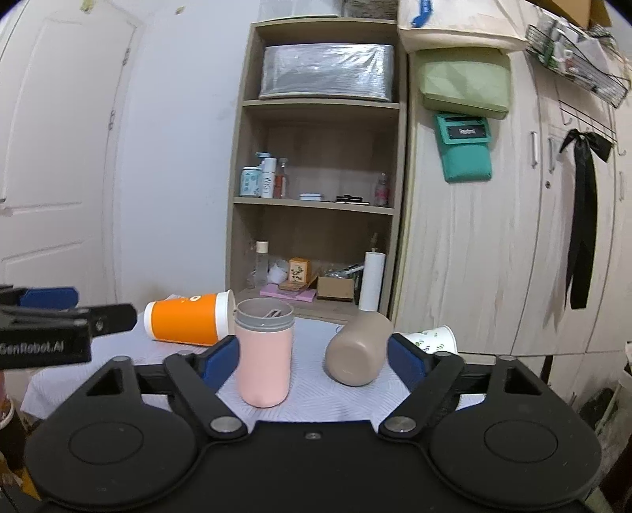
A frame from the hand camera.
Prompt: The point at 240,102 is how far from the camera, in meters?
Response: 0.750 meters

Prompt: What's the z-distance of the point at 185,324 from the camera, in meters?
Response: 0.386 meters

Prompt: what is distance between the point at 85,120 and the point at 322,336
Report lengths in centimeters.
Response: 139.0 centimeters

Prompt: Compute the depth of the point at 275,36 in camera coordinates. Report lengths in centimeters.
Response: 74.3 centimeters

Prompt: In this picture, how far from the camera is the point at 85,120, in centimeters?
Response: 90.9 centimeters

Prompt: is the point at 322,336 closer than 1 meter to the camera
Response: yes

